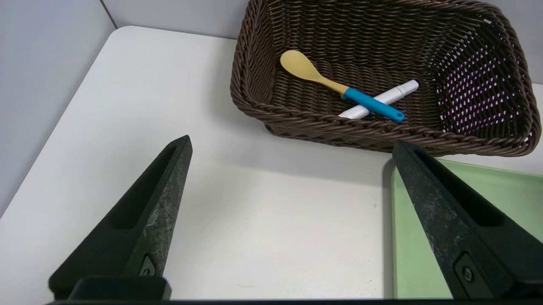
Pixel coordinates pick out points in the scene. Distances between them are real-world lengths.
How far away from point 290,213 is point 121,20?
1.305ft

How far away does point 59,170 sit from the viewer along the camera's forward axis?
0.32 m

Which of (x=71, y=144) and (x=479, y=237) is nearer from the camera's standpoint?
(x=479, y=237)

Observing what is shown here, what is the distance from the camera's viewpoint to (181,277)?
276mm

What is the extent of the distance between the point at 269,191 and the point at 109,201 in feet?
0.60

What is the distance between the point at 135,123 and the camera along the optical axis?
0.35 metres

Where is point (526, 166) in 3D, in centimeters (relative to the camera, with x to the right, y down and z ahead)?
(32.7, 1.6, 34.7)

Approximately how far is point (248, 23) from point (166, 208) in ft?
0.84

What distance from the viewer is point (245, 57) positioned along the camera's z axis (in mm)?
273

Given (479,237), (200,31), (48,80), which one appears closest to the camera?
(479,237)

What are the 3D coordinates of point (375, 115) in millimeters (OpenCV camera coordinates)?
(135, -50, 354)

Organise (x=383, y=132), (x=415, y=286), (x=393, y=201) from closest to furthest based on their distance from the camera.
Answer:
(x=383, y=132) < (x=415, y=286) < (x=393, y=201)

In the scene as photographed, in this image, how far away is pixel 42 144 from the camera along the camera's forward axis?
339mm

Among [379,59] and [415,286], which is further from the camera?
[379,59]

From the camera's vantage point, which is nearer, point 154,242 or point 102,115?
point 154,242

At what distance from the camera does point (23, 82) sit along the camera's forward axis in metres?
0.30

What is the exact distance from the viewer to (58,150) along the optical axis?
13.13 inches

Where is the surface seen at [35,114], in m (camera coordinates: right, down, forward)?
(-0.281, -0.048, 0.323)

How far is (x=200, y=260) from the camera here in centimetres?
28.4

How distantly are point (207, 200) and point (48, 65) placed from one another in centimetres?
25.7

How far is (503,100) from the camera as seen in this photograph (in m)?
0.29

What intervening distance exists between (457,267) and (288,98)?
0.997 ft

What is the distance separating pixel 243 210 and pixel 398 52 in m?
0.30
